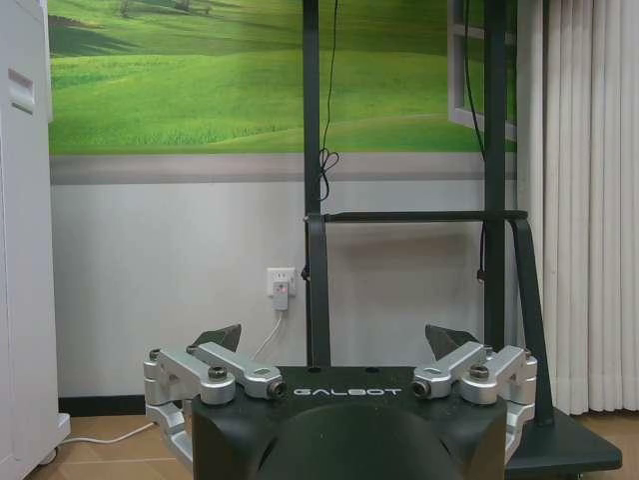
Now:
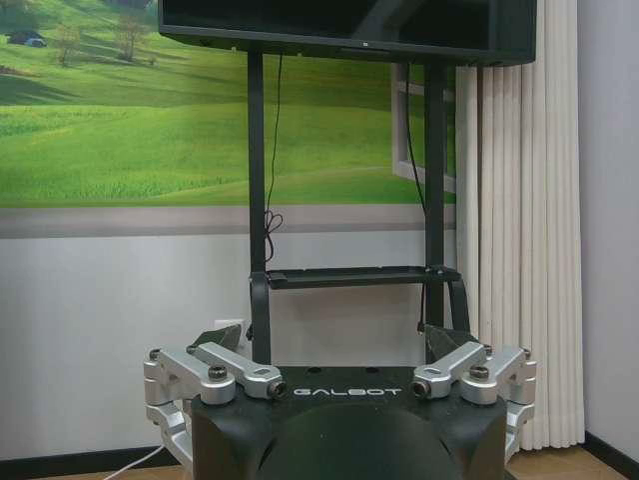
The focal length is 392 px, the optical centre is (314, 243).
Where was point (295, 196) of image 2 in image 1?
[348, 143]
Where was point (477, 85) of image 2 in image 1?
[543, 18]
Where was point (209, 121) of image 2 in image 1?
[262, 68]
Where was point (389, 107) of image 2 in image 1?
[445, 51]
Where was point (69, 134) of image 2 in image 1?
[129, 83]
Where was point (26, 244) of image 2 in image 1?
[89, 190]
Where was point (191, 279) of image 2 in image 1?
[244, 226]
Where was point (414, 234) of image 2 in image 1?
[472, 184]
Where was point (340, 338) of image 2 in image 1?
[394, 290]
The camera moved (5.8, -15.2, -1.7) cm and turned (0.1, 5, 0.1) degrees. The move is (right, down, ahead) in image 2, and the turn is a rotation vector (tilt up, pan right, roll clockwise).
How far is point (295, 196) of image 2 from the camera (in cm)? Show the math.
Same point in image 1: (348, 143)
Lens distortion: small
Without the rotation = (348, 143) rotated by (-0.1, -5, -0.1) degrees = (314, 144)
Shift in y = 144 - 196 = -52 px
Pixels from centre = 144 - 243 = -99 px
Depth = (focal length * move down - pixels from centre * move ahead) / shift = (392 * (-15.2) - (-99) * (-1.7)) / (-52) = (-5958.4 - 168.3) / (-52) = -6126.7 / (-52) = 117.8 cm
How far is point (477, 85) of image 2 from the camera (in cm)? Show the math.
Same point in image 1: (543, 18)
Lens distortion: small
Without the rotation = (543, 18) rotated by (-0.1, -5, -0.1) degrees = (499, 29)
Shift in y = 29 - 85 = -56 px
Pixels from centre = 29 - 243 = -214 px
Depth = (focal length * move down - pixels from centre * move ahead) / shift = (392 * (-15.2) - (-214) * (-1.7)) / (-56) = (-5958.4 - 363.8) / (-56) = -6322.2 / (-56) = 112.9 cm
